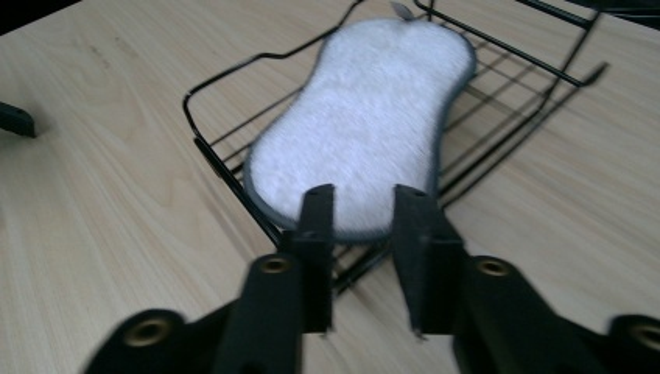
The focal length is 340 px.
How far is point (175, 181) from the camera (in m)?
0.232
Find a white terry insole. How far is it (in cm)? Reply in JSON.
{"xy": [351, 139], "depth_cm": 16.6}
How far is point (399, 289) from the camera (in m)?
0.176
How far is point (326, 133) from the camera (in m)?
0.169
